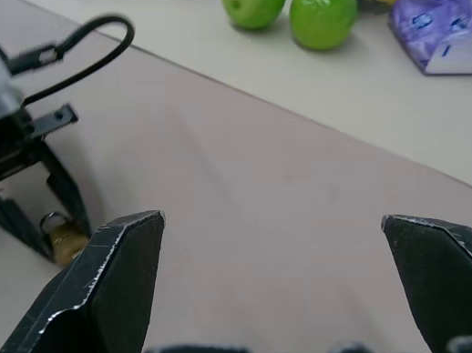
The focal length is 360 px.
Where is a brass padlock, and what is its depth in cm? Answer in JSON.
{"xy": [65, 234], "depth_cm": 24.5}
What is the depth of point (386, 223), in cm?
10.2
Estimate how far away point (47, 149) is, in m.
0.233
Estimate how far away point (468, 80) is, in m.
0.417
